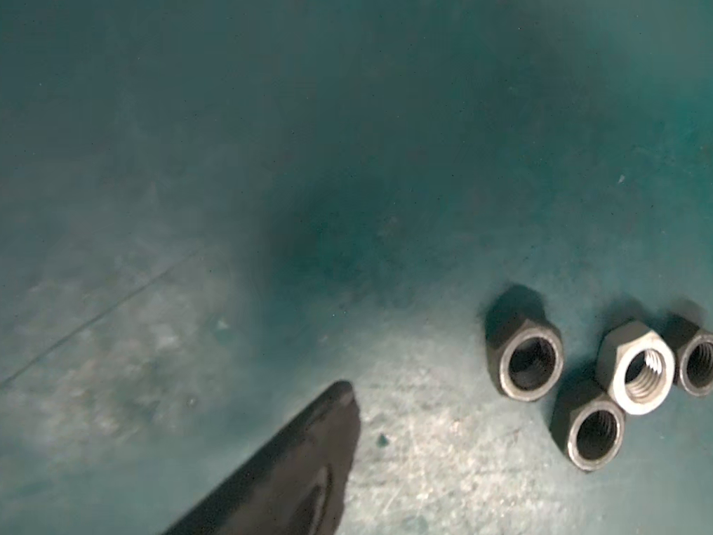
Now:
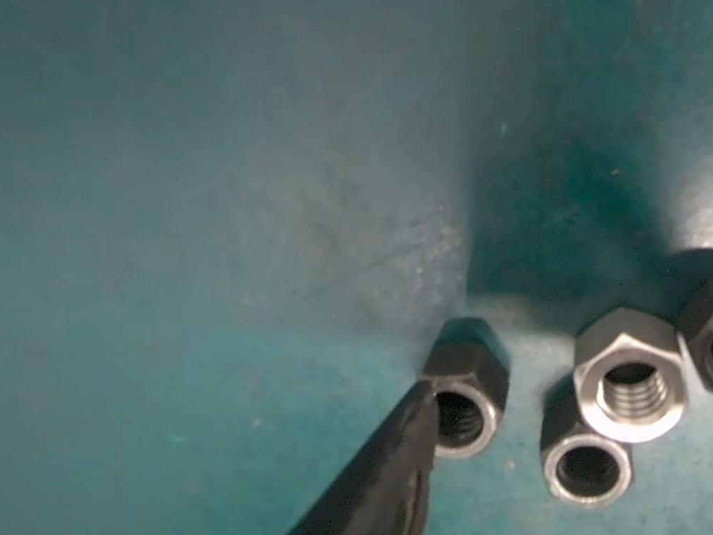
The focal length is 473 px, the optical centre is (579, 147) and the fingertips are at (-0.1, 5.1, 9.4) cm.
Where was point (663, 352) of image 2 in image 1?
[669, 350]
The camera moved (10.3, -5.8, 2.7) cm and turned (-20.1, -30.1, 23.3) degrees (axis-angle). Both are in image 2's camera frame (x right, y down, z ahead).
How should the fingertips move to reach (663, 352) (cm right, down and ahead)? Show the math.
Match in image 1: (669, 350)
Lens distortion: small
Without the rotation = (669, 350) rotated by (20.1, 30.1, -23.3) degrees = (1026, 85)
Parallax in x = 1026 - 663 = 363 px
Pixels from centre = 1026 - 579 = 447 px
Depth = (focal length * move right - pixels from centre * move ahead) / parallax = (473 * 10.3 - 447 * 2.7) / 363 = (4871.9 - 1206.9) / 363 = 3665 / 363 = 10.1 cm
Right of the camera ≈ 1.8 cm
Down from the camera ≈ 4.1 cm
From the fingertips = (right, down, depth) - fingertips = (1.8, 4.1, 10.1) - (-0.1, 5.1, 9.4) = (1.9, -1.0, 0.7) cm
Would closing now pinch that exact spot? maybe
